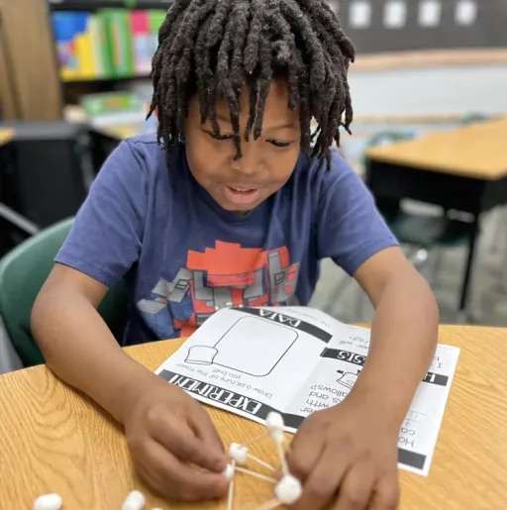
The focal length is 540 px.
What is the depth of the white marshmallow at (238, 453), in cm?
50.0
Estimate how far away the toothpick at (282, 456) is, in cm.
47.0
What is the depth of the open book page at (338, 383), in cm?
61.5
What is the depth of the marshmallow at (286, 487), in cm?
43.0
